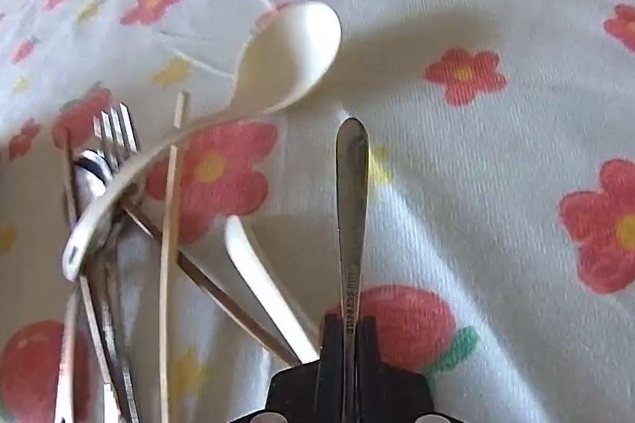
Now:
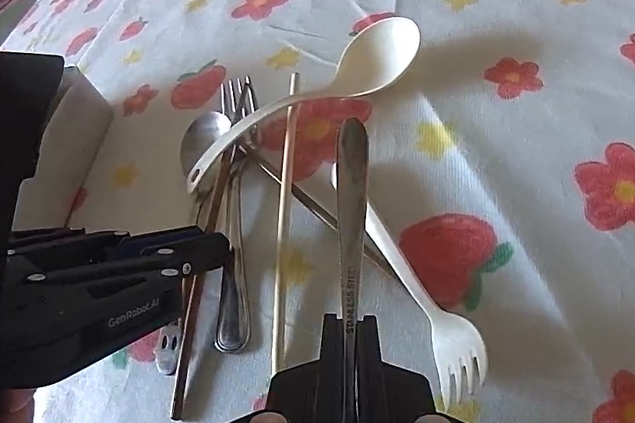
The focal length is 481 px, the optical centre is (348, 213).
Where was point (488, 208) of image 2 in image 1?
[440, 274]
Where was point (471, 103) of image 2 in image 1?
[410, 116]
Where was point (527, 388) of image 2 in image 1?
out of view
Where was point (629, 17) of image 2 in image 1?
out of view
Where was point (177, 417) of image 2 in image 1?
out of view
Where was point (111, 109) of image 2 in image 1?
out of view
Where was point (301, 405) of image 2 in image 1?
on the gripper
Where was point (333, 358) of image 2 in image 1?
on the gripper
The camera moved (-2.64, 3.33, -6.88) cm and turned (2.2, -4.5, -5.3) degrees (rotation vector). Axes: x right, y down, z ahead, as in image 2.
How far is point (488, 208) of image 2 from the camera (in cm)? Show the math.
In image 1: (440, 274)
Lens distortion: small
With the camera's turn undone = (440, 274) rotated by (-2.2, 4.5, 5.3) degrees = (473, 304)
Disparity in y = 304 − 208 = 96 px
Pixels from centre = 304 − 213 = 91 px
Depth = (focal length × move down − pixels from centre × move ahead) ÷ disparity = (481 × 3.33 − 91 × (-6.88)) ÷ 96 = (1601.73 − (-626.08)) ÷ 96 = 2227.81 ÷ 96 = 23.2 cm
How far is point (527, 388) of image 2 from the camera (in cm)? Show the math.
In image 1: out of view, so can't triangulate
Depth ≈ 18.0 cm
